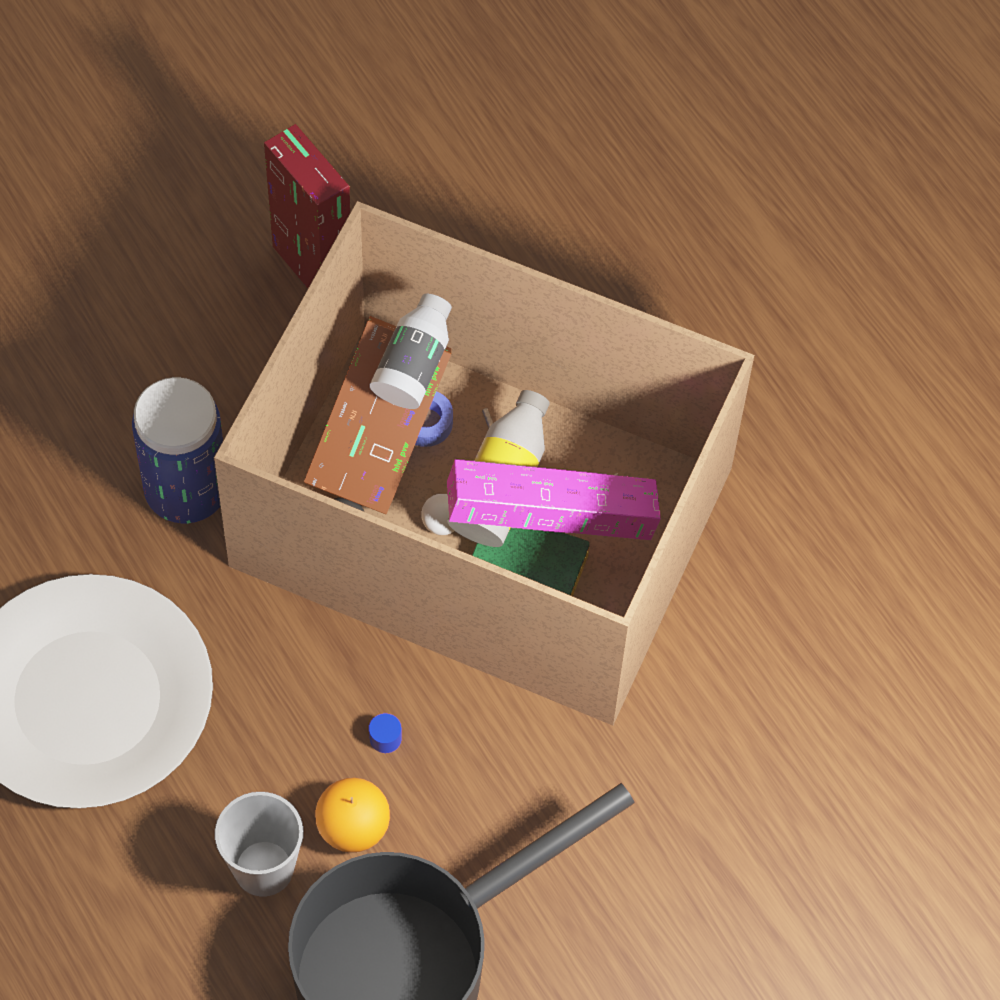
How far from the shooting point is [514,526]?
2698 millimetres

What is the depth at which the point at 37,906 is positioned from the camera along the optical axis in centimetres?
261.1

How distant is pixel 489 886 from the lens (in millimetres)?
2527

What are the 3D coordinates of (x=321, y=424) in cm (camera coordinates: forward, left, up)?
(284.3, 17.6, 7.4)

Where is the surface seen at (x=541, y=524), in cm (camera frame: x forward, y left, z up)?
(269.8, -3.9, -2.3)

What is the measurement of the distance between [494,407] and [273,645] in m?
0.333

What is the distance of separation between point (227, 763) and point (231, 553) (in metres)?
0.204

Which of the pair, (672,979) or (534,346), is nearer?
(672,979)

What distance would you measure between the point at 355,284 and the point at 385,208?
0.641 feet

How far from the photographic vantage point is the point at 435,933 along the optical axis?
2.604 m

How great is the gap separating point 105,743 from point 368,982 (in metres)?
0.337

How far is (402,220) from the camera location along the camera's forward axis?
2698 millimetres

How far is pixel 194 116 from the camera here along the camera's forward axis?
301.2cm

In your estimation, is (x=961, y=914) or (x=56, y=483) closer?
(x=961, y=914)

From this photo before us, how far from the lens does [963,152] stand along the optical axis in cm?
301.5

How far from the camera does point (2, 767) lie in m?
2.651

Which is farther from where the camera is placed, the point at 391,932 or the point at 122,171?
the point at 122,171
